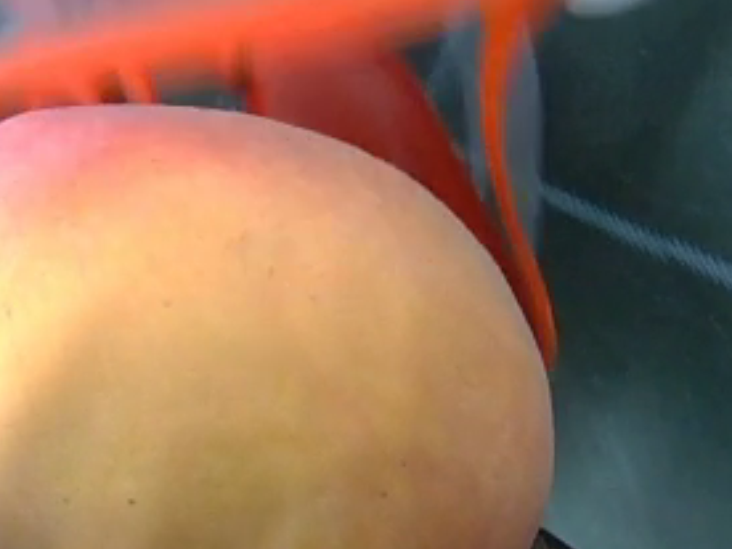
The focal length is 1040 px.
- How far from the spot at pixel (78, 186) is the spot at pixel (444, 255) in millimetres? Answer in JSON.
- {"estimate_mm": 37}
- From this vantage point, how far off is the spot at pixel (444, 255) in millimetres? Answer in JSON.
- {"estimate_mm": 108}
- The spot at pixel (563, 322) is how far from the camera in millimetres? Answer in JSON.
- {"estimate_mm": 201}
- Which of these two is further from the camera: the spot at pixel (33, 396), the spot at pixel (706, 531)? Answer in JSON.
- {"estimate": "spot at pixel (706, 531)"}
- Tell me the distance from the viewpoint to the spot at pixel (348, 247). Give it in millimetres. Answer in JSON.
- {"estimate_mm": 101}
